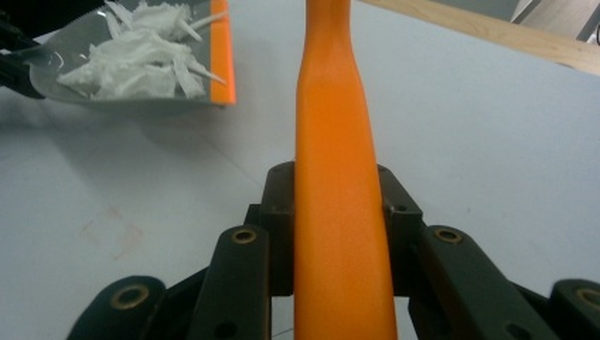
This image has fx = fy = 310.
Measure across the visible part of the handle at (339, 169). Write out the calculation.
Actual size ≈ 2.2 cm
Opposite edges: (296, 169), (377, 169)
Apparent size = 377 − 296 = 81 px
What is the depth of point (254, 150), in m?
0.263
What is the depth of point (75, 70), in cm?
24.0
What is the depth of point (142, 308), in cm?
5.4
